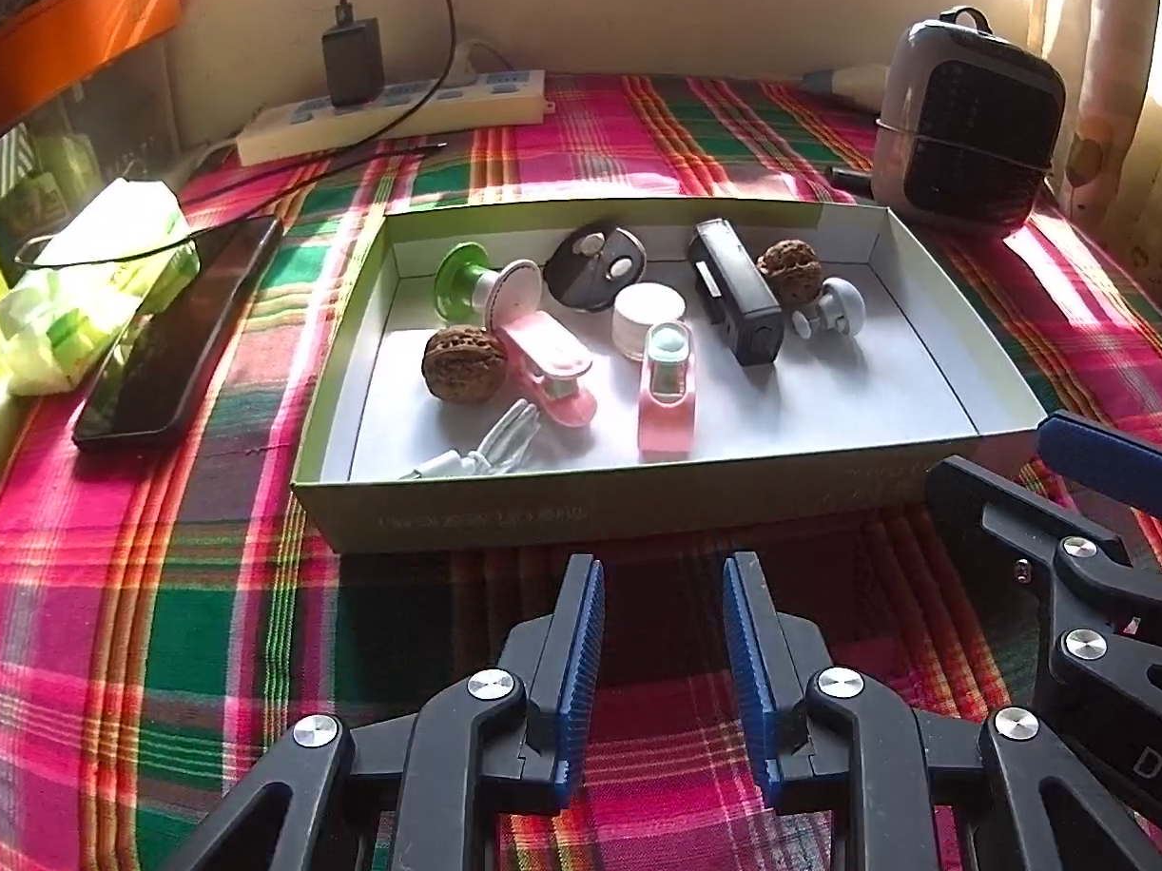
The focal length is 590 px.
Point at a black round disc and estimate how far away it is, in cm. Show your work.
Position in the image: (593, 266)
Opposite edges: (557, 302), (630, 232)
Size in the image = sqrt((630 - 557)^2 + (302 - 232)^2) = 101 px
Physical size ≈ 4.2 cm
Depth = focal length * physical size / size in the image = 590 * 4.2 / 101 = 24.5 cm
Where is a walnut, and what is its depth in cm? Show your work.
Position in the image: (791, 271)
Opposite edges: (776, 244), (812, 301)
Size in the image = sqrt((812 - 776)^2 + (301 - 244)^2) = 67 px
Physical size ≈ 2.8 cm
Depth = focal length * physical size / size in the image = 590 * 2.8 / 67 = 24.7 cm
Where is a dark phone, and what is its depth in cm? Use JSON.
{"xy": [173, 338], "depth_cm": 20.8}
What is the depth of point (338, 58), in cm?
32.4
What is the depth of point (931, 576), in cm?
17.1
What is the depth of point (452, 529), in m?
0.153
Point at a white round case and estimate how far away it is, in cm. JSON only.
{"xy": [648, 319], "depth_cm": 21.0}
